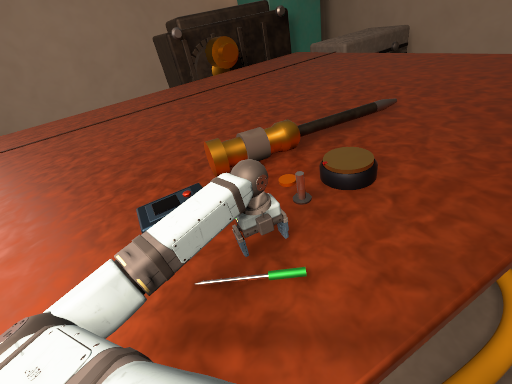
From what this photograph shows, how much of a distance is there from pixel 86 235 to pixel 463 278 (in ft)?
3.242

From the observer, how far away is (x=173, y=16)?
395.1cm

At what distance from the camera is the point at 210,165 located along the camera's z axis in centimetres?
100.5

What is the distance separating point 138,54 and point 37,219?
3825 mm

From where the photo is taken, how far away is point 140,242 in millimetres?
397

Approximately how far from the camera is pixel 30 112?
3.637m

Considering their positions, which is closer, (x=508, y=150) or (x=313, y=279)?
(x=313, y=279)

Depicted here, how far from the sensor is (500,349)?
1015mm

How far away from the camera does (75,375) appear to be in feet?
0.525

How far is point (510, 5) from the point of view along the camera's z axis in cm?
254.5

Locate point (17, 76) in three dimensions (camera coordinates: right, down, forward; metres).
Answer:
(-3.147, -1.524, 3.423)

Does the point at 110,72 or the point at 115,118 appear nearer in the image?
the point at 115,118

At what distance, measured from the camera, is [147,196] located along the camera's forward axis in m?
0.959

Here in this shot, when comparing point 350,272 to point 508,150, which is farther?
point 508,150

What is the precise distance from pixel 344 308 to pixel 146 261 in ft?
1.178

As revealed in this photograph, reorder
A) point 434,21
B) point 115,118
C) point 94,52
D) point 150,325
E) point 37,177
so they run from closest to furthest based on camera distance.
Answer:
1. point 150,325
2. point 37,177
3. point 115,118
4. point 434,21
5. point 94,52

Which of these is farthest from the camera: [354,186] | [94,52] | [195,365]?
[94,52]

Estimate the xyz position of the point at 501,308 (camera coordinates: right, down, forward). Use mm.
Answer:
(1151, 546, 1217)

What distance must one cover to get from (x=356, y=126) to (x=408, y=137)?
0.226 m

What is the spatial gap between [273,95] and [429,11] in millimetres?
2841

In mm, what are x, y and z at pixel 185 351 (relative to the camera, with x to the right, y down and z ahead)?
(-128, 289, 469)

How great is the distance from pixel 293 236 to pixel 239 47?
3.274 metres

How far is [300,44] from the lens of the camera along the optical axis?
394.3 centimetres
